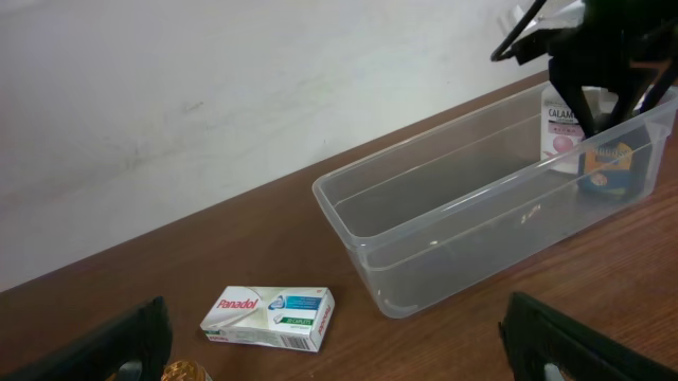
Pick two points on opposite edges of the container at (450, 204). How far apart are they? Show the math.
True span ≈ 16.1 cm
Opposite edges: (480, 109), (544, 248)
Span in pixels = √((544 − 480)² + (248 − 109)²) = 153 px
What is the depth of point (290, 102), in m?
0.59
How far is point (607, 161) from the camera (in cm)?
29.0
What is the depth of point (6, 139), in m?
0.50
